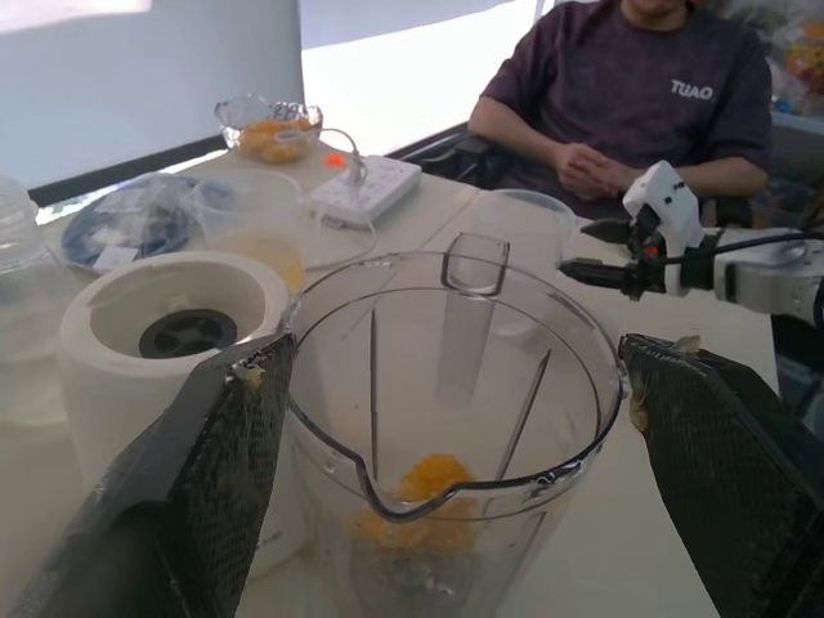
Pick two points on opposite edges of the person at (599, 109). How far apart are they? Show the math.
Real size ≈ 57.8 cm
Endpoints: (474, 109), (770, 109)
Size in the image = 770 - 474 = 296 px
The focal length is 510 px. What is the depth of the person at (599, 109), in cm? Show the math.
Depth = focal length · real size / size in the image = 510 · 57.8 / 296 = 99.6 cm
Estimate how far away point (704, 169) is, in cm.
97.3
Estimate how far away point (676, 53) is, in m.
0.936
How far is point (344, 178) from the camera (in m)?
0.705
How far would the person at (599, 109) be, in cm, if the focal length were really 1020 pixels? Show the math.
Depth = focal length · real size / size in the image = 1020 · 57.8 / 296 = 199.2 cm
